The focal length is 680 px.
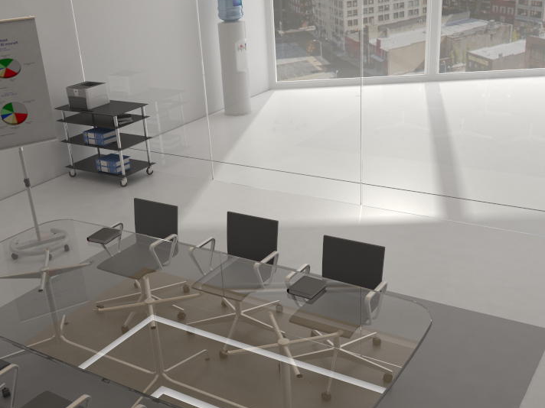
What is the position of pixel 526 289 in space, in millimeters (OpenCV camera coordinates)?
(1937, 653, 5207)

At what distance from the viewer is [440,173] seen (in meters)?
6.35

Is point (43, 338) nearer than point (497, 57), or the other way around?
point (43, 338)

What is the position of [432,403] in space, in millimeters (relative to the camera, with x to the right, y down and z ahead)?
(949, 1186, 4011)

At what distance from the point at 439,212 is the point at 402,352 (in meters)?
3.41

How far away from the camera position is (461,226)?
20.8 feet

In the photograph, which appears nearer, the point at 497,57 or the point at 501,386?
the point at 501,386

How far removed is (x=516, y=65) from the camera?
5.68 meters

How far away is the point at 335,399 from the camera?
2970mm

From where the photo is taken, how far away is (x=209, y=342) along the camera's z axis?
3.44 m

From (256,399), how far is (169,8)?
5.37 meters

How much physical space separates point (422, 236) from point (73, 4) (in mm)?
4940

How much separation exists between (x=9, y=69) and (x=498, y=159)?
4.25 meters

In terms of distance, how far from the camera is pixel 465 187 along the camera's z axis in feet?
20.6

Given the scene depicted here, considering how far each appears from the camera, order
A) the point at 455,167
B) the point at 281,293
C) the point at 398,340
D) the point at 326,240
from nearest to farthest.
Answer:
the point at 398,340 < the point at 281,293 < the point at 326,240 < the point at 455,167

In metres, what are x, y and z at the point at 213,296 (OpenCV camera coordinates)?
(-0.34, 0.53, 3.89)

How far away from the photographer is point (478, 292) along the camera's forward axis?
17.1 feet

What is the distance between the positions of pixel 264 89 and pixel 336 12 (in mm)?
1135

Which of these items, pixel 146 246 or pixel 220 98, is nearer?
pixel 146 246

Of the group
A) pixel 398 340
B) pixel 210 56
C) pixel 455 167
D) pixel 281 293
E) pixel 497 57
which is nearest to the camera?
pixel 398 340

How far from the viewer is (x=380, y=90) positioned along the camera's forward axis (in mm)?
6383

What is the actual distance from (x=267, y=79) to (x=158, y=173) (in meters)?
2.01

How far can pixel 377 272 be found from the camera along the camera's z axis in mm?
4237
